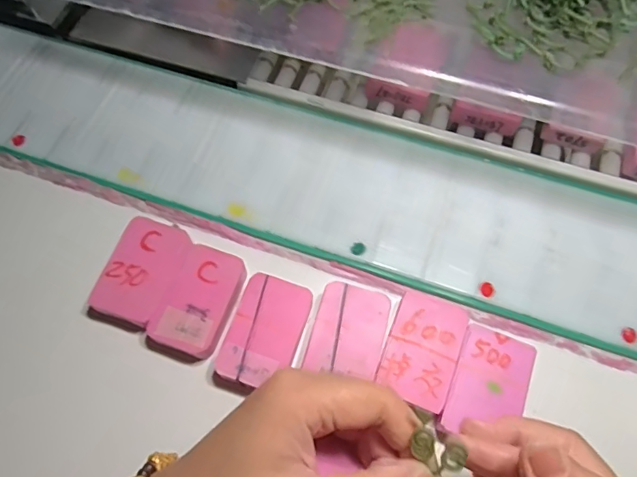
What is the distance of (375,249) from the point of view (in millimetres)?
350

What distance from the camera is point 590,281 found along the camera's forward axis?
0.34 meters

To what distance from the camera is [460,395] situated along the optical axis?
299mm

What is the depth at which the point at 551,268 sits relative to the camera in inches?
13.44

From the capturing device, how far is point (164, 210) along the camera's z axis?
0.38 m

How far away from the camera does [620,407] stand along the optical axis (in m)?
0.32

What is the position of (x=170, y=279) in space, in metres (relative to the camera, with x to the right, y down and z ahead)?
(-0.101, 0.028, 0.332)

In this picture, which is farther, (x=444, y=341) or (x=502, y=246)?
(x=502, y=246)

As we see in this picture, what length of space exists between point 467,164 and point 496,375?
0.16m

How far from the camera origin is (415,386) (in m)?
0.30

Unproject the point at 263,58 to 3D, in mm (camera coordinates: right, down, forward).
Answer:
(-50, -164, 441)

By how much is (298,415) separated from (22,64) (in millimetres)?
398

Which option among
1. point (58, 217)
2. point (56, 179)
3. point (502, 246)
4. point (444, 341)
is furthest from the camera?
point (58, 217)

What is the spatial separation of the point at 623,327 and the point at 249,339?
247 mm

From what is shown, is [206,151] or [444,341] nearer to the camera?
[444,341]

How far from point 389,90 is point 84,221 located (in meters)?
0.36

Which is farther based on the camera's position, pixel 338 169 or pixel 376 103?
pixel 376 103

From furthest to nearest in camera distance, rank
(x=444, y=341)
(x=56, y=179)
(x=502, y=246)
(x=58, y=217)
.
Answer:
(x=58, y=217)
(x=56, y=179)
(x=502, y=246)
(x=444, y=341)

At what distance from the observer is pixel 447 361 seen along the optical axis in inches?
12.09

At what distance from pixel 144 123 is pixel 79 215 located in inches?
7.64

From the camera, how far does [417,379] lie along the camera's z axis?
303 millimetres

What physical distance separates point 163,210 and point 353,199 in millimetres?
147

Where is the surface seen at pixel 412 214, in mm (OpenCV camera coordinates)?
(70, -18, 361)
